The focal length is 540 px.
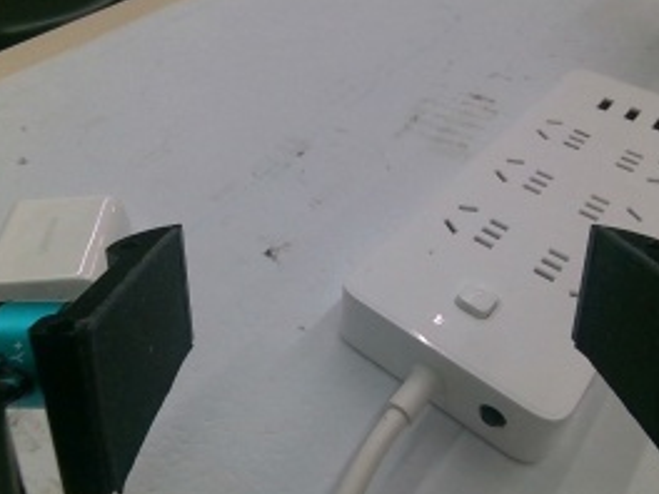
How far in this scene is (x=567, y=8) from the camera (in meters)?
0.439

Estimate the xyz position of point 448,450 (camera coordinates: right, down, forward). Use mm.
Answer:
(40, 69, 181)

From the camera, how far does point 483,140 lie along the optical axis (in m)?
0.307

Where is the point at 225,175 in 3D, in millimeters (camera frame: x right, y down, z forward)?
(-54, -37, 284)

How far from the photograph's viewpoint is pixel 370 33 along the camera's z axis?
40.2 centimetres

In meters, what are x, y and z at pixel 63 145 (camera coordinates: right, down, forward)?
(-0.148, -0.056, 0.303)

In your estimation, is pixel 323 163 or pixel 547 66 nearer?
pixel 323 163

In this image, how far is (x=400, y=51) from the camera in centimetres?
38.3

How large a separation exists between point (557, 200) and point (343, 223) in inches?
3.76

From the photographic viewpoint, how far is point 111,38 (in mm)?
396

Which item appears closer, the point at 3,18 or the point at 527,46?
the point at 527,46

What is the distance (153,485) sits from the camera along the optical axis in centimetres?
17.3

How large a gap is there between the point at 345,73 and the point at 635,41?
0.223 m

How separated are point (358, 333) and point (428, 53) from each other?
253mm

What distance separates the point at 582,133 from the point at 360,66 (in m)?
0.162

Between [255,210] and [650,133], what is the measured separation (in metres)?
0.195

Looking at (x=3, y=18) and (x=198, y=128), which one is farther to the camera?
(x=3, y=18)

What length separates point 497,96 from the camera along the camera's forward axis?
0.341m

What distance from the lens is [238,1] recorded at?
44.2 centimetres

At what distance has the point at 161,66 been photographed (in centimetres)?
36.6

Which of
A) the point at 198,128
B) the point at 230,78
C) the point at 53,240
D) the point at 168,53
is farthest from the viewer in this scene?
the point at 168,53

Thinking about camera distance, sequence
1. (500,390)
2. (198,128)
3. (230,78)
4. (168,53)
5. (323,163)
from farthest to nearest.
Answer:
(168,53), (230,78), (198,128), (323,163), (500,390)

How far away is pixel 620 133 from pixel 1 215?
0.303m
